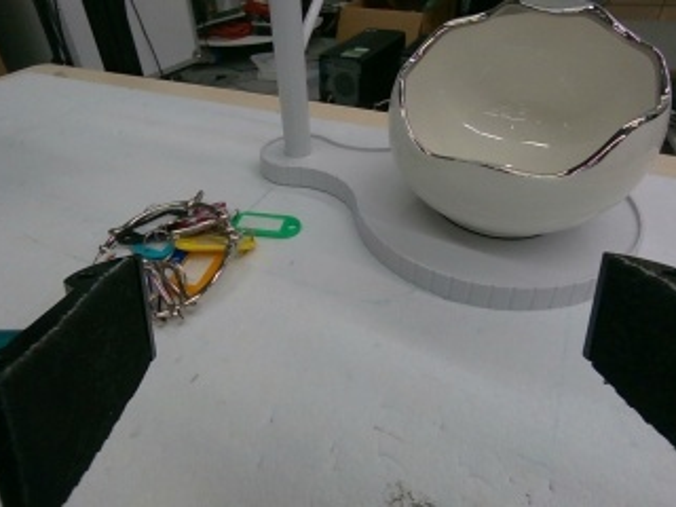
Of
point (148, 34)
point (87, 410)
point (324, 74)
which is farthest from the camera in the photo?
point (148, 34)

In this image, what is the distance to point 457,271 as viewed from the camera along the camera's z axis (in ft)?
0.78

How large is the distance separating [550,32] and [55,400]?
11.02 inches

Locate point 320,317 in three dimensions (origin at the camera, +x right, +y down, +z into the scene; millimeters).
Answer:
(-9, 33, 233)

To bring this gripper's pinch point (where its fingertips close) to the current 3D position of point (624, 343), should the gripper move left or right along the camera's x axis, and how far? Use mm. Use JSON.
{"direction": "right", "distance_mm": 44}

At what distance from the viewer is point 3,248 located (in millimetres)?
284

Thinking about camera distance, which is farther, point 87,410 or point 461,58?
point 461,58

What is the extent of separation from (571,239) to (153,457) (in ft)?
0.77

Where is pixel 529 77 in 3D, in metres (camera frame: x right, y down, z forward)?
(0.114, -0.105, 0.277)

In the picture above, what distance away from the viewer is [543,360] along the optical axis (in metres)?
0.21

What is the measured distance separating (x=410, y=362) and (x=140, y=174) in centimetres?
26.3

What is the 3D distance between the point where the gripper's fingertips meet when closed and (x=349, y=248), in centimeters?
16.3

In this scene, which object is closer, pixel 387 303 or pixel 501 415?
pixel 501 415

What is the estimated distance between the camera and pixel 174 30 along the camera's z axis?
2271mm

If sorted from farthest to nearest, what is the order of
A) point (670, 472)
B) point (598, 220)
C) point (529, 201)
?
point (598, 220)
point (529, 201)
point (670, 472)

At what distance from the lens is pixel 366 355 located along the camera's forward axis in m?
0.21

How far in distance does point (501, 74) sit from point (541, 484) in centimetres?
22.3

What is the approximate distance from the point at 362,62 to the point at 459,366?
1.47 m

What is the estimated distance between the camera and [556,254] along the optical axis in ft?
0.81

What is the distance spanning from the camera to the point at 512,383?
0.20 meters

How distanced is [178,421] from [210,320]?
5.7 cm

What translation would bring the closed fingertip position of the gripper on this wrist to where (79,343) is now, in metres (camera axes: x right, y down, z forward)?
(-0.043, 0.007, -0.046)

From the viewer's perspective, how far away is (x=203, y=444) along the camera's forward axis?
18.2 centimetres

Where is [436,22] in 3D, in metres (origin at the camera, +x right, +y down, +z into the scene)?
(0.490, -1.160, 2.314)

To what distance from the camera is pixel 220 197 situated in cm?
32.4

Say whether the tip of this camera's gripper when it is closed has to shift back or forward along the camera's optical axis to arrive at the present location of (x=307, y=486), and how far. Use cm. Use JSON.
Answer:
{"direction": "forward", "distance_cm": 5.6}

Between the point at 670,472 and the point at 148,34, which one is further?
the point at 148,34
